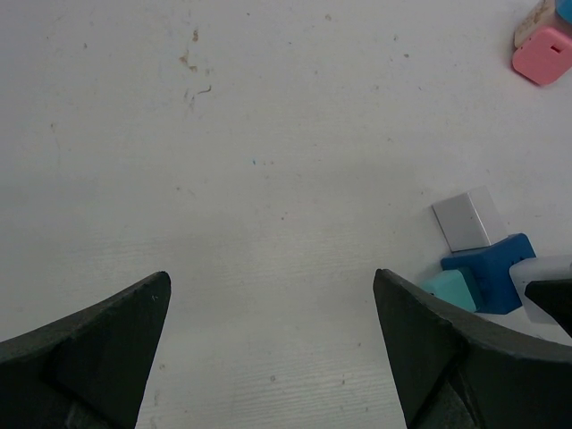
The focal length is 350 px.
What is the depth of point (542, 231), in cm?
41.2
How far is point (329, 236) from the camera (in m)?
0.345
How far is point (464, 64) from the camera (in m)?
0.452
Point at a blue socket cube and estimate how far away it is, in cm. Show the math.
Position in the image: (489, 263)
Edge pixels: (484, 248), (504, 314)
Apparent size = √((504 - 484)² + (314 - 248)²) = 69 px
True size ≈ 5.9 cm
Distance from the camera = focal length × true size / apparent size = 350 × 5.9 / 69 = 29.9 cm
